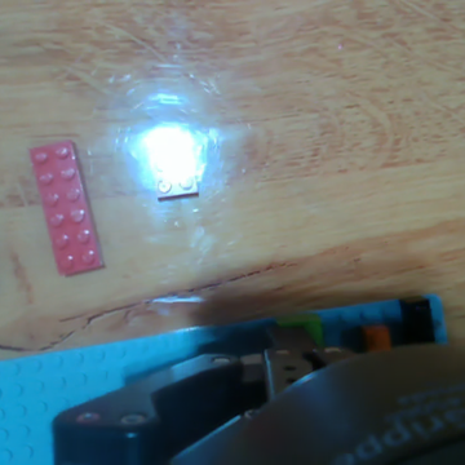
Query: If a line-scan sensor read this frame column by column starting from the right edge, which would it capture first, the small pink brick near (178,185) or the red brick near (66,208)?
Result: The small pink brick
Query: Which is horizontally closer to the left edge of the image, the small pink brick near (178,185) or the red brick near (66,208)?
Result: The red brick
